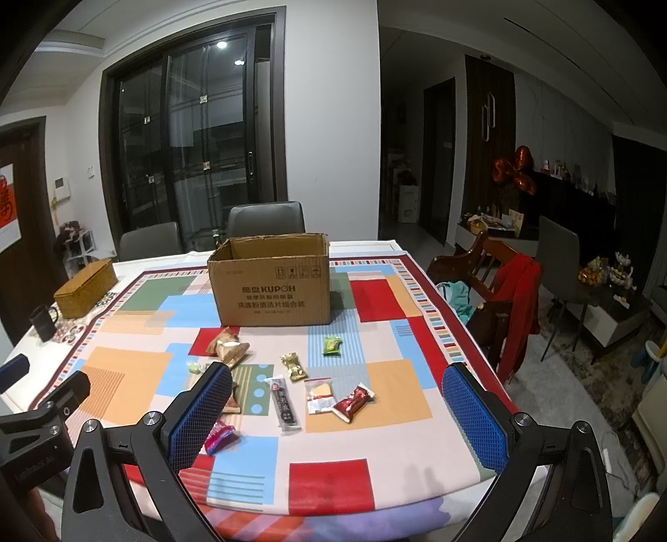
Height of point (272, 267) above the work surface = 137 mm
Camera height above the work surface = 325 mm
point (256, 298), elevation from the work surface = 73 mm
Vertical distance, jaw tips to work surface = 229 mm
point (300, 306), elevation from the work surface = 52 mm
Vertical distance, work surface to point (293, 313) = 34 mm
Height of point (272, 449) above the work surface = 0 mm
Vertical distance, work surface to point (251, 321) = 17 mm
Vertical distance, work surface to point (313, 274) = 118 mm
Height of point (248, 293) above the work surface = 85 mm
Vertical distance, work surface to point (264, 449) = 0 mm
